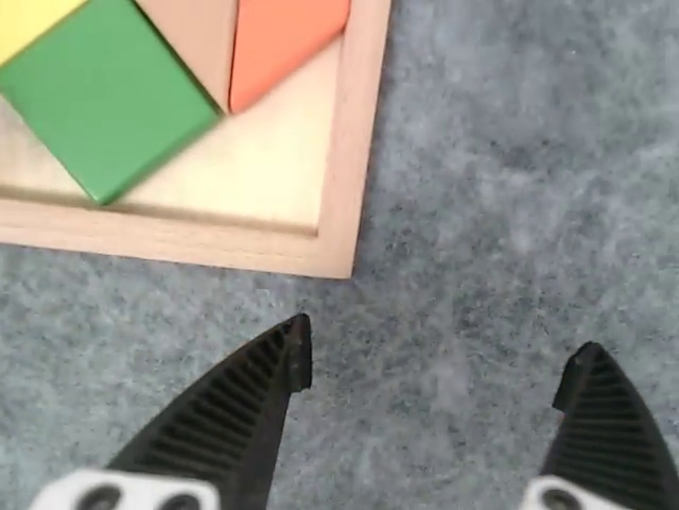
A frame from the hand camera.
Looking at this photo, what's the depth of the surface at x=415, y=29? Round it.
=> 0.13 metres
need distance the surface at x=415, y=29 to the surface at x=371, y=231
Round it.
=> 0.05 metres
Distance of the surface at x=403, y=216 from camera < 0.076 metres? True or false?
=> False
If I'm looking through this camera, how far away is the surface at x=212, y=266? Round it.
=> 0.13 metres
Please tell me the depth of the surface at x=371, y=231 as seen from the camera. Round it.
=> 0.13 metres
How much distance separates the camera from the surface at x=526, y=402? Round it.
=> 0.15 metres
